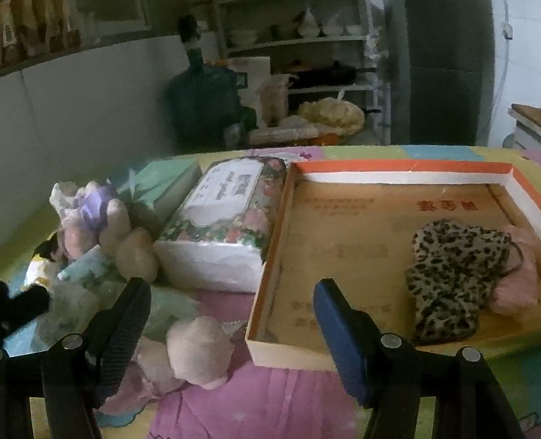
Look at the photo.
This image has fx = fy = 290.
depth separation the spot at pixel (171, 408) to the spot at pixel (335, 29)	141.8 cm
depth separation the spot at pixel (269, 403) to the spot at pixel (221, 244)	4.3 cm
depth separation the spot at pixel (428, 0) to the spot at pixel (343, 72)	57.9 cm
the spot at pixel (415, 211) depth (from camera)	27.6 cm
